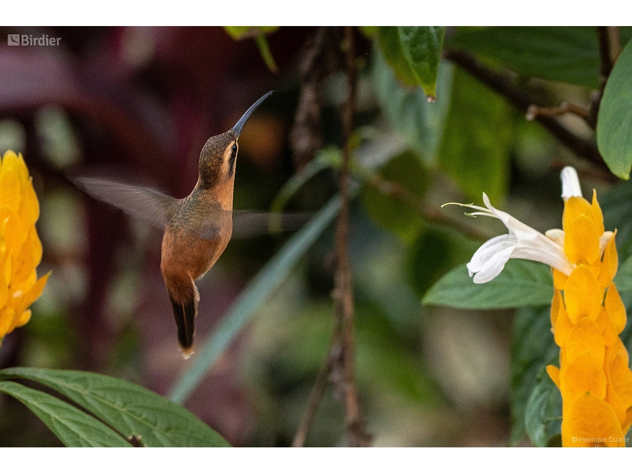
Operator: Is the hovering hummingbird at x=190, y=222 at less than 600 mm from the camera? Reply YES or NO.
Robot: YES
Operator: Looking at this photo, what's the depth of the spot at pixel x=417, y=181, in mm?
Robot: Around 492 mm
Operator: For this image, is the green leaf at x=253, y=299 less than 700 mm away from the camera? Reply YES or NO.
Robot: YES
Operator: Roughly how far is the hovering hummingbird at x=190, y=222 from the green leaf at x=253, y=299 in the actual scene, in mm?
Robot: Around 88 mm
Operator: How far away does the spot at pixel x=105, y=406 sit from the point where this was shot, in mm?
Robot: Around 303 mm
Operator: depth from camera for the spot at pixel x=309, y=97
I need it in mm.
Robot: Around 378 mm
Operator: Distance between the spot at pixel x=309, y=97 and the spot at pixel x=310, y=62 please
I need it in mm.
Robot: Around 16 mm
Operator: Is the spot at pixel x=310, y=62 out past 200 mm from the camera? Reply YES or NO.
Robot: YES
